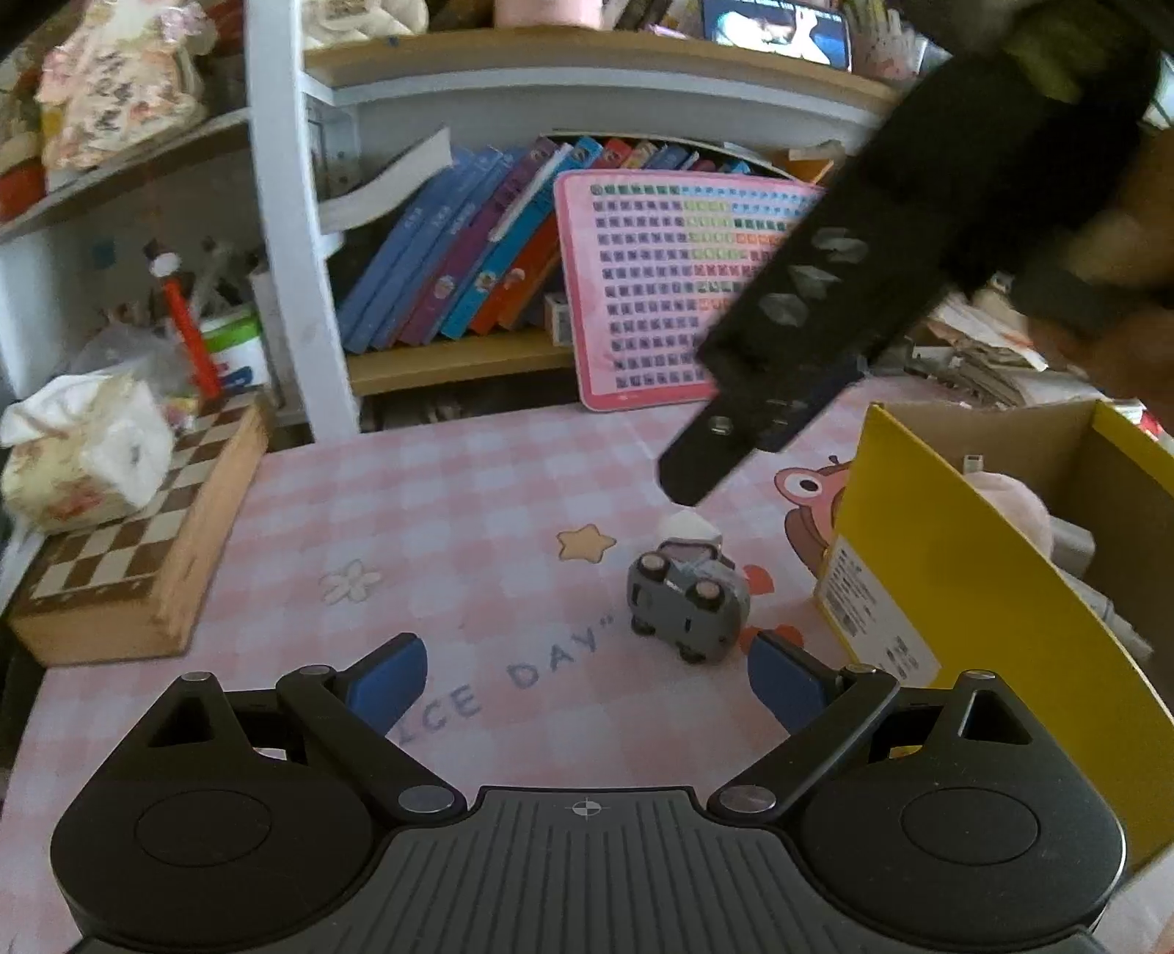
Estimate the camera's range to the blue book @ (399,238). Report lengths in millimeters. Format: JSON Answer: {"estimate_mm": 448}
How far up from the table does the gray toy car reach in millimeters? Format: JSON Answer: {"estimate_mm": 43}
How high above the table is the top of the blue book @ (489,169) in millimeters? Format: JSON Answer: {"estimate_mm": 221}
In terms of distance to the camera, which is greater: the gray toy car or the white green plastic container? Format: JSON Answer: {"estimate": "white green plastic container"}
